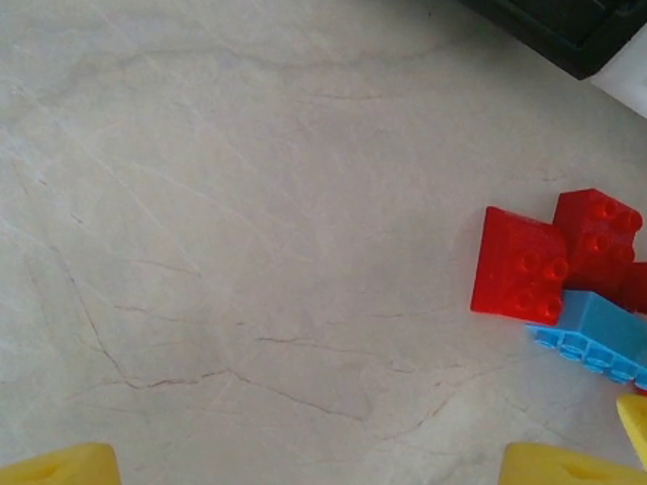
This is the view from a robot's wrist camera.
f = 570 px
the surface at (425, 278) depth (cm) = 24.4
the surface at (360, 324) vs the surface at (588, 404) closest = surface at (360, 324)
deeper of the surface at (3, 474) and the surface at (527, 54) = surface at (527, 54)
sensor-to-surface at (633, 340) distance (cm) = 24.6
